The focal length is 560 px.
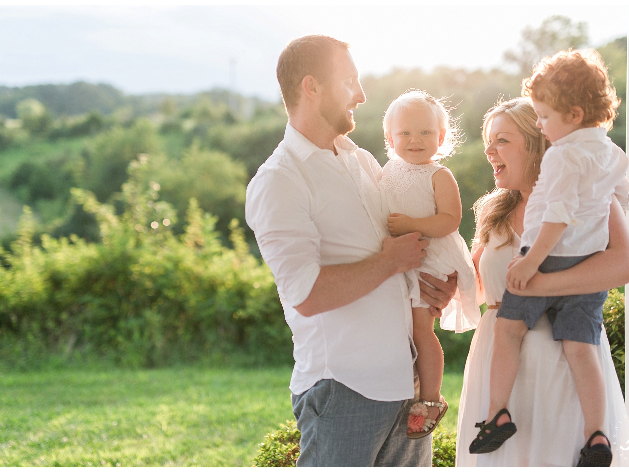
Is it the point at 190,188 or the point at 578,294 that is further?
the point at 190,188

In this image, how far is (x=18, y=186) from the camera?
11.5m

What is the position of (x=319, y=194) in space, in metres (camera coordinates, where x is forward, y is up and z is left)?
(1.94, 0.15, -0.02)

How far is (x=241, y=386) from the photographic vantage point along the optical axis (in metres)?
5.77

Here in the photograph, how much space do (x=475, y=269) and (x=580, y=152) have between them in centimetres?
63

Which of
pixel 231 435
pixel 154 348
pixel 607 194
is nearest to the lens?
pixel 607 194

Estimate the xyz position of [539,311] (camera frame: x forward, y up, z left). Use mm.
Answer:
(1868, -254, -759)

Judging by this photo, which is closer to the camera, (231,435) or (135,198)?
(231,435)

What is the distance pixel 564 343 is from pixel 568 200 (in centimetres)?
49

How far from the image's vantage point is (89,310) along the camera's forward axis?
6.63 metres

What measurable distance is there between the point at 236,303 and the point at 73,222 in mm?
5406

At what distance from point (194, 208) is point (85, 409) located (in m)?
3.39

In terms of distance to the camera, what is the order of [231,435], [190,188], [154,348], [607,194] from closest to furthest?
[607,194] < [231,435] < [154,348] < [190,188]

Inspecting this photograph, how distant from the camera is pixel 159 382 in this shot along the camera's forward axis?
591 centimetres

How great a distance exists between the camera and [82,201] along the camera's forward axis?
7475 mm

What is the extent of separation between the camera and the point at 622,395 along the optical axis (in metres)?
2.01

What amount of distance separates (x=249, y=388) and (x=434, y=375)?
4012 millimetres

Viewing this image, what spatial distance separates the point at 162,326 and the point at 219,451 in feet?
8.96

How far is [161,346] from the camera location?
6.62m

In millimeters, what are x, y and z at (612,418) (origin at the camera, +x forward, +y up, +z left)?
(1895, -626, -1024)

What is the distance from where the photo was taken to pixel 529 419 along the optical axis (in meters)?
1.92

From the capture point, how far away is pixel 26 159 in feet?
38.0

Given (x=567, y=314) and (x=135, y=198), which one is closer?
(x=567, y=314)
